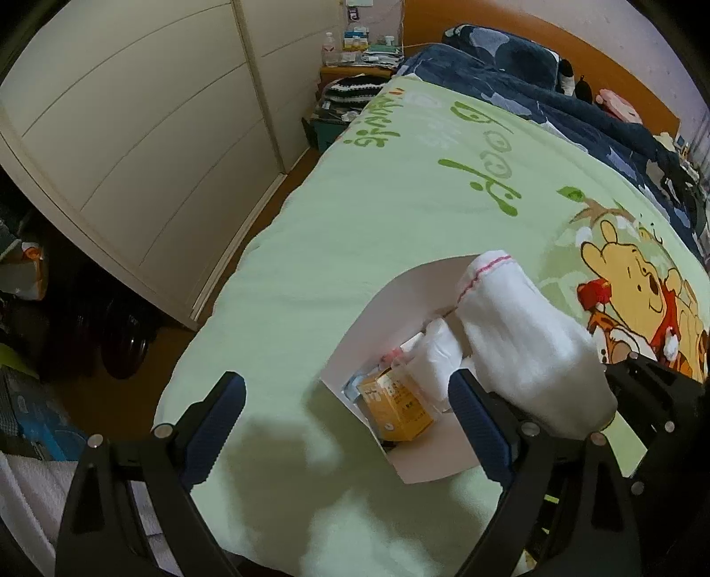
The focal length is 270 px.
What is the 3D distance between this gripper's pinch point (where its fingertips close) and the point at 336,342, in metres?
0.224

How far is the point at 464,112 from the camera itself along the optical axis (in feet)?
1.977

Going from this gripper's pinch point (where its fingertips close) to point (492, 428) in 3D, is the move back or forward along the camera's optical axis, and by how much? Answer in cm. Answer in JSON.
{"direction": "back", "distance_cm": 5.7}

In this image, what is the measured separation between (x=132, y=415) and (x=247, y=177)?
1188 millimetres

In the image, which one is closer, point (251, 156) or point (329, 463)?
point (329, 463)

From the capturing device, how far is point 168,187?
2.292ft

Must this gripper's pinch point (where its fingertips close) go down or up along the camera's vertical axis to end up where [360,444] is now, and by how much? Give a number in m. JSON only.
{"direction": "down", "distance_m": 0.145}

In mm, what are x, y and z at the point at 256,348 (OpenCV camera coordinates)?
(-125, 69, 355)

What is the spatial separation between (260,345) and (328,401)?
12.0 cm

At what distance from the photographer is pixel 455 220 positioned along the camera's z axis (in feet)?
1.408

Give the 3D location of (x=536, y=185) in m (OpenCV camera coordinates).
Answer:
(0.427, -0.252, 0.473)

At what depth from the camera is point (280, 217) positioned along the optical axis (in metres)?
0.446

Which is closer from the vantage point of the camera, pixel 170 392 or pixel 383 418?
pixel 383 418

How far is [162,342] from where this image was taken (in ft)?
3.204

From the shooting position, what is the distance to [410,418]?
262 millimetres

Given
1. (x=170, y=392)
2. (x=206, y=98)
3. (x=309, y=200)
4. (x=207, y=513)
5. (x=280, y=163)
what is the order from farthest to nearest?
(x=280, y=163), (x=206, y=98), (x=309, y=200), (x=170, y=392), (x=207, y=513)

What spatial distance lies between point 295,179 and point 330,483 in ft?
4.402

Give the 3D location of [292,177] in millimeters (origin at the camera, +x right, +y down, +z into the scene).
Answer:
(-288, -620, 1307)

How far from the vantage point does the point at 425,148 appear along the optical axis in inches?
20.23

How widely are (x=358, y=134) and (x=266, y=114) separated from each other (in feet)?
2.336

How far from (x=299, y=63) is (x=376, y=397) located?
141.5cm

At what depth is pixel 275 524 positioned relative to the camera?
25.3cm

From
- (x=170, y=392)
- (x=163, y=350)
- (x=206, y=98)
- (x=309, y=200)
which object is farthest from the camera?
(x=163, y=350)

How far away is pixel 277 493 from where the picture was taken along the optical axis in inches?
10.79

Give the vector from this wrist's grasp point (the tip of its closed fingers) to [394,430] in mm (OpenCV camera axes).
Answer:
(50, 109, 137)

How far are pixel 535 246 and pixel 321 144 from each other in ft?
4.031
